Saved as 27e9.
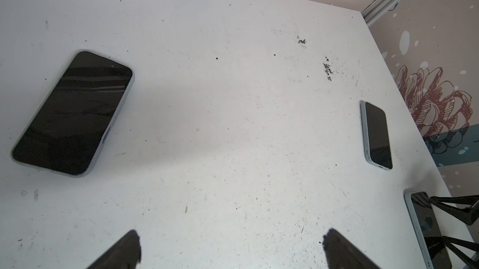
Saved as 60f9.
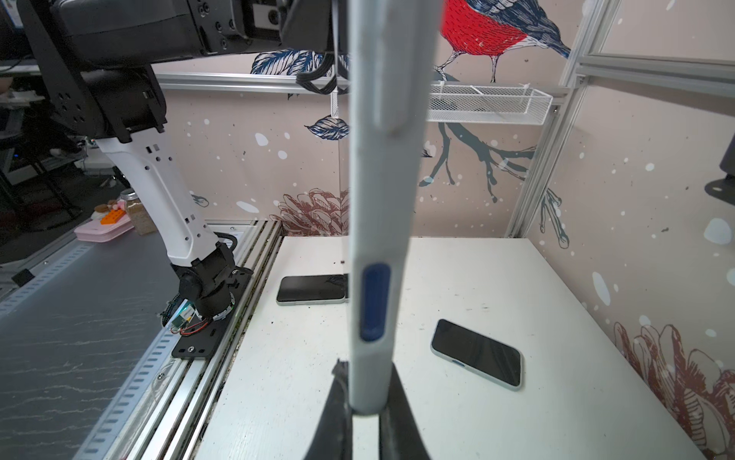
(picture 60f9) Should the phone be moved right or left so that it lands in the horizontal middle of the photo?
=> left
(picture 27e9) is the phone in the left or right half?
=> left
